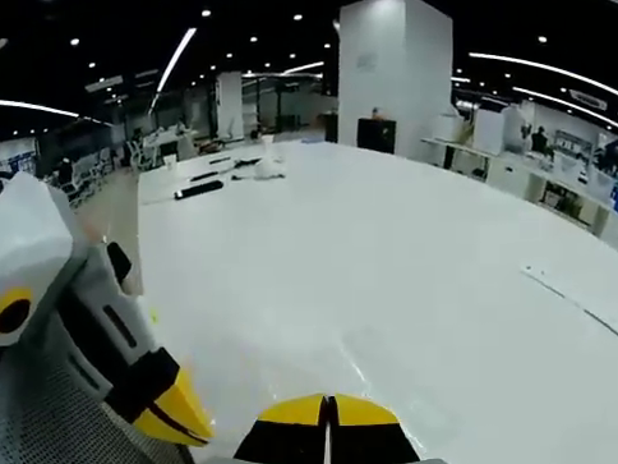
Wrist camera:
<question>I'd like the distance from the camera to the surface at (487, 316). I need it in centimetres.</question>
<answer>31 centimetres</answer>
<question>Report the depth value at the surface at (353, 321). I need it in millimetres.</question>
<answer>319 millimetres</answer>
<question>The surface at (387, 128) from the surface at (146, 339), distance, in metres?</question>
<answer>2.75 metres</answer>
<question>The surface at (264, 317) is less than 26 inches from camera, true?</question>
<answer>yes</answer>
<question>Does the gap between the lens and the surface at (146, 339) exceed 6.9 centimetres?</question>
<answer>yes</answer>
